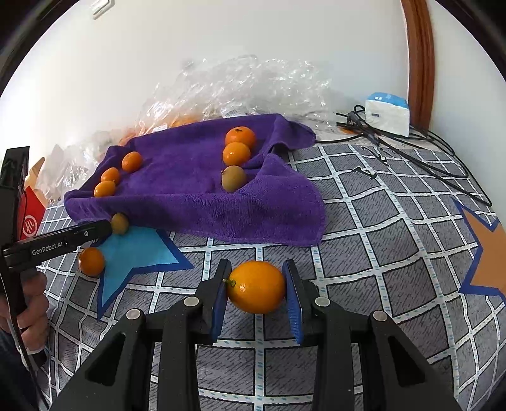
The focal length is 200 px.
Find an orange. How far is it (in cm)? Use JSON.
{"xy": [255, 286], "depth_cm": 9.3}
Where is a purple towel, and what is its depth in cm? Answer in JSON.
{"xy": [158, 199], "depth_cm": 16.3}
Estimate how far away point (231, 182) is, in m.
0.186
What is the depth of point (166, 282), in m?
0.142
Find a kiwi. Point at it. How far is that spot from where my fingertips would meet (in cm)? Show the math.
Where the fingertips would meet: pixel (258, 268), depth ≈ 12.9 cm
Kiwi: pixel (234, 177), depth ≈ 18.6 cm
Ahead = object depth - fingertip depth = 18.6 - 12.9 = 5.7 cm
Right of the fingertips ≈ -2.3 cm
Down from the fingertips ≈ -7.3 cm
Straight-line distance = √(ahead² + right² + down²) = √(5.7² + (-2.3)² + (-7.3)²) = 9.5 cm
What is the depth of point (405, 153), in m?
0.221
